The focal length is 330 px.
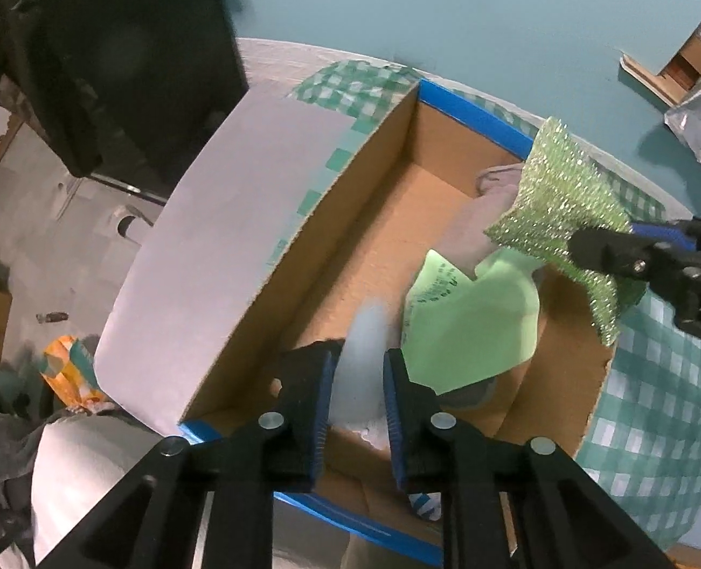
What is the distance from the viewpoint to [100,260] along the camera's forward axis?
101.3 centimetres

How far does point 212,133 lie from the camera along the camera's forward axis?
91.5cm

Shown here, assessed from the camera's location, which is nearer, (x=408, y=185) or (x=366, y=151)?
(x=366, y=151)

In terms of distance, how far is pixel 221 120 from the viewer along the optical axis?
0.925 m

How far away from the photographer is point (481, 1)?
0.469 m

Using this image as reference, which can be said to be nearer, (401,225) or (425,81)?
(425,81)

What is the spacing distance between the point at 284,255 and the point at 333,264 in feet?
0.381

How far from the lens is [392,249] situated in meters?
0.306

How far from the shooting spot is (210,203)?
30.9 centimetres

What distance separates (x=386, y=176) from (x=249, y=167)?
14.4 centimetres

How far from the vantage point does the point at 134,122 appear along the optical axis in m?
0.576

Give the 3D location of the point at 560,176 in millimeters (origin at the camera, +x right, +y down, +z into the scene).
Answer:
(85, -43, 109)

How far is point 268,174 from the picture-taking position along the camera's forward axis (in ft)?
1.054

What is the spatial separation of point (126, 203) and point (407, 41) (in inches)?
45.18

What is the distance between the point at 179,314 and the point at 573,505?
0.314 meters

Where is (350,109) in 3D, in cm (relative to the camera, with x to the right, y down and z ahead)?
(-0.1, -43.7, 74.3)

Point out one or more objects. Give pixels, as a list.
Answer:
- soft white strip (365,340)

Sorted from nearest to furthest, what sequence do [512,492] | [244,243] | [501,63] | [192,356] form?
[512,492], [192,356], [244,243], [501,63]
